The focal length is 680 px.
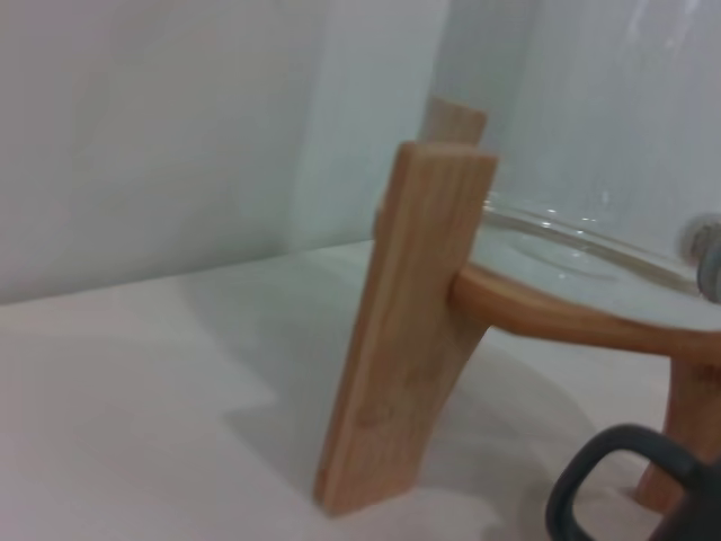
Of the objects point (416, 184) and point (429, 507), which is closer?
point (416, 184)

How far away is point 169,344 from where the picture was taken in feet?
1.092

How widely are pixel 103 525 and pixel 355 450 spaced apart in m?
0.086

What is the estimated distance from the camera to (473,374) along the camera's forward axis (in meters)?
0.380

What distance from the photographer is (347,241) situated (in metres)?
0.514

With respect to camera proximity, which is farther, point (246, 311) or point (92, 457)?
point (246, 311)

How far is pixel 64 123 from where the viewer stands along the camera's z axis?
30.0 centimetres

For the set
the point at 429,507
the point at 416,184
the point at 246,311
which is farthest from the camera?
the point at 246,311

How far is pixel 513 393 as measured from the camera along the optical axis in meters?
0.373

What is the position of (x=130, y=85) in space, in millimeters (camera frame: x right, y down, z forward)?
(-101, -85, 313)

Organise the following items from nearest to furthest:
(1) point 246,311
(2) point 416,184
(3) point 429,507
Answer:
1. (2) point 416,184
2. (3) point 429,507
3. (1) point 246,311

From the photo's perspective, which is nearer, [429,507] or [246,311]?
[429,507]

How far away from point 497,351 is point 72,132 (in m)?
0.262

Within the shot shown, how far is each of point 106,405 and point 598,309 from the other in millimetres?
193

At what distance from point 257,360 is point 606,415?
7.56 inches

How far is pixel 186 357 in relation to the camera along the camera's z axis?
1.071 ft

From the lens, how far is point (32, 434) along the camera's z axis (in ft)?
0.840

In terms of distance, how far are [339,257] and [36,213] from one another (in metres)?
0.219

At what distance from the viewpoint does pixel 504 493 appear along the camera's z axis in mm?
293

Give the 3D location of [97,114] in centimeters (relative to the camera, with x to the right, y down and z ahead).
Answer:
(-11.4, -7.1, 30.9)

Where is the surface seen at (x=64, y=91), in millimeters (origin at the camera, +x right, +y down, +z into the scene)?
(-122, -77, 292)

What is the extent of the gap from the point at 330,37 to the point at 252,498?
0.259 meters

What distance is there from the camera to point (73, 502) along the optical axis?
9.15 inches
